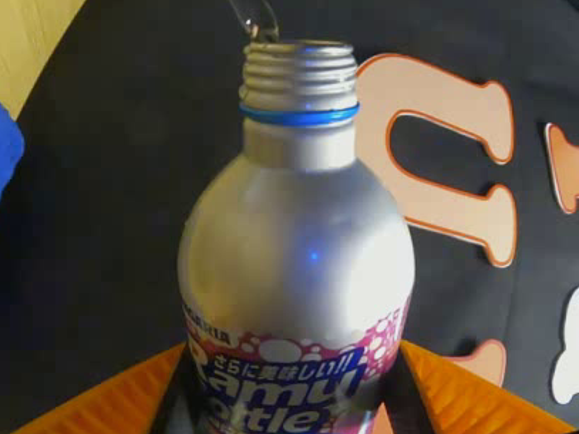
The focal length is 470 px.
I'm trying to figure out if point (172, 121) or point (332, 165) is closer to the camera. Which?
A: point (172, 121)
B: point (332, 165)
B
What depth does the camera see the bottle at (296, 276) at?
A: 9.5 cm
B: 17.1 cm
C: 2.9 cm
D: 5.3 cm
A
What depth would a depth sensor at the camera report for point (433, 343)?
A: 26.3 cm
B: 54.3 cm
B
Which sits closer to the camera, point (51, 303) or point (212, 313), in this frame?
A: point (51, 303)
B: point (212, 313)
B
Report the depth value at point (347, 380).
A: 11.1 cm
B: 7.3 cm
A
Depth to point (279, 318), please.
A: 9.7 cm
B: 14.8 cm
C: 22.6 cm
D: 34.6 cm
A
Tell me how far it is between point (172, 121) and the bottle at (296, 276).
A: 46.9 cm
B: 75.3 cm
A
